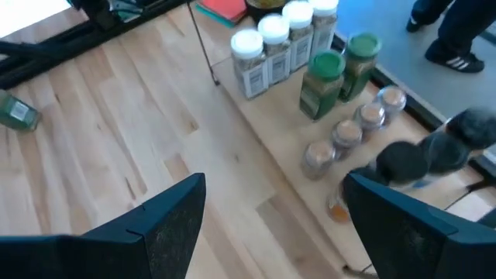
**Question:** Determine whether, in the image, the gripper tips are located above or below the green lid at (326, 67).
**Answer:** below

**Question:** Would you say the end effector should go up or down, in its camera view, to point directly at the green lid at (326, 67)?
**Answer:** up

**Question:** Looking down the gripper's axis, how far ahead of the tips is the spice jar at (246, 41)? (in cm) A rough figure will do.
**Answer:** 27

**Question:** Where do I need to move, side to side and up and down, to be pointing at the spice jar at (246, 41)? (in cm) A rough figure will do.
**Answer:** left by 2 and up by 6

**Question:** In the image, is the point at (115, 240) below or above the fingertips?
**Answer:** below

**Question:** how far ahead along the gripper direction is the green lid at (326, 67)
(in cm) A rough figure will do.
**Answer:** 23

